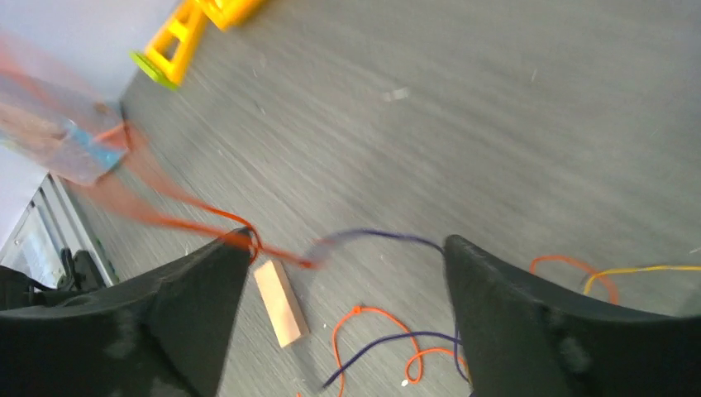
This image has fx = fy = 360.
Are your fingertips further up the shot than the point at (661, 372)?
Yes.
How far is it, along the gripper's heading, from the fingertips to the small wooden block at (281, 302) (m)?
It's 0.050 m.
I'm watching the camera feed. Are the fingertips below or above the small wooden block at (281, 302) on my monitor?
In the image, the fingertips are above the small wooden block at (281, 302).
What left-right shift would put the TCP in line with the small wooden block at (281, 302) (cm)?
About 6.0 cm left, I think.
